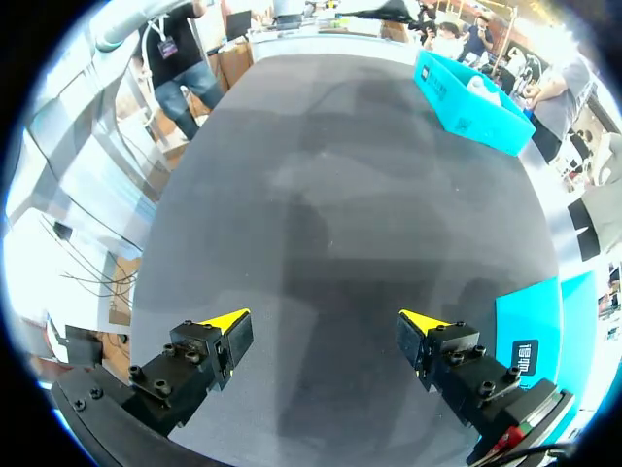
Quick one: depth of the surface at (223, 238)?
Answer:
29.1 cm
how far the surface at (379, 108) from the surface at (223, 238)
Answer:
46.6 cm
Tell me how far into the scene the surface at (437, 244) sits, measured from the camera.
Answer:
28.9 cm
how far away is the surface at (171, 188) from the surface at (462, 176)
Answer:
61.5 cm
Could you estimate how far the surface at (240, 230) is from the camera?
Answer:
29.7 cm
